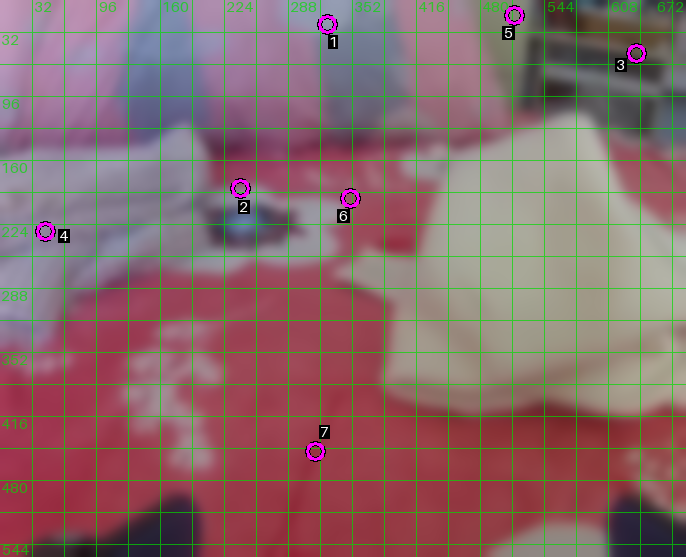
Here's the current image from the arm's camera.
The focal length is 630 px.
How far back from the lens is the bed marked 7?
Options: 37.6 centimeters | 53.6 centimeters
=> 37.6 centimeters
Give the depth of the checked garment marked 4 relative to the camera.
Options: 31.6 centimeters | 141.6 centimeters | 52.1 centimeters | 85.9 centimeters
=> 52.1 centimeters
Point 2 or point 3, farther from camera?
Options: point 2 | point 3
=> point 3
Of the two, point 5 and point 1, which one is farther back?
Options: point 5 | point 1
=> point 5
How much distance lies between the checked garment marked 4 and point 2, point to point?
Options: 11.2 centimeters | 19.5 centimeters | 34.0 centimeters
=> 34.0 centimeters
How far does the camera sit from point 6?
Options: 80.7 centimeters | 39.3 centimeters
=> 80.7 centimeters
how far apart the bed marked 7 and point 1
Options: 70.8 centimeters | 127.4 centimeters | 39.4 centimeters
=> 70.8 centimeters
